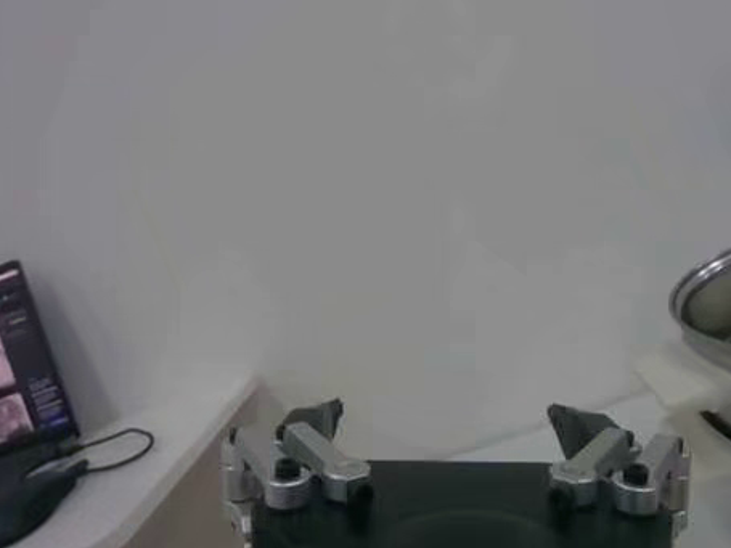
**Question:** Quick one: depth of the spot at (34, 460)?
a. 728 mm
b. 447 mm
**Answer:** a.

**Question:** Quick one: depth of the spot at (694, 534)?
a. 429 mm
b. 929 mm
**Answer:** a.

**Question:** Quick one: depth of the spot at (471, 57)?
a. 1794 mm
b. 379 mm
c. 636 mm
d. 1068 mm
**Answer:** c.

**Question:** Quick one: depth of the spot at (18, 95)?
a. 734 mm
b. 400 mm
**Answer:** a.

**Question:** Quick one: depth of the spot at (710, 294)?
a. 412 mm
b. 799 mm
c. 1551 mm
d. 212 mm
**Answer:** a.

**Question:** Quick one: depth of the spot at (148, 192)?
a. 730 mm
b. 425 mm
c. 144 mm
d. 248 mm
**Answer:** a.

